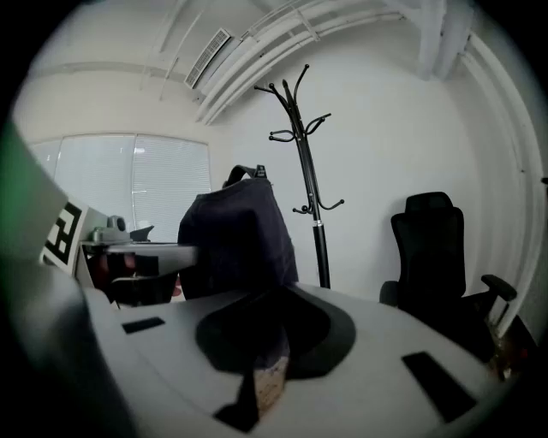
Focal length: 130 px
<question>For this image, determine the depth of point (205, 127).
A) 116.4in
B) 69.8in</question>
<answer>B) 69.8in</answer>
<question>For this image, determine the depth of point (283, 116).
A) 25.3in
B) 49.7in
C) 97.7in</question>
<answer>B) 49.7in</answer>
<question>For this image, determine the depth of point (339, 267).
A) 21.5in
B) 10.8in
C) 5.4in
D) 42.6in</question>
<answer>D) 42.6in</answer>
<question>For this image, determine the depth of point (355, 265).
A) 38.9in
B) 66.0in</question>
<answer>A) 38.9in</answer>
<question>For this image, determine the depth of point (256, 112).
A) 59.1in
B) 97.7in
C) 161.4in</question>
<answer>A) 59.1in</answer>
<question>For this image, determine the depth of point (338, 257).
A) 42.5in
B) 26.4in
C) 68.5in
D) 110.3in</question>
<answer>A) 42.5in</answer>
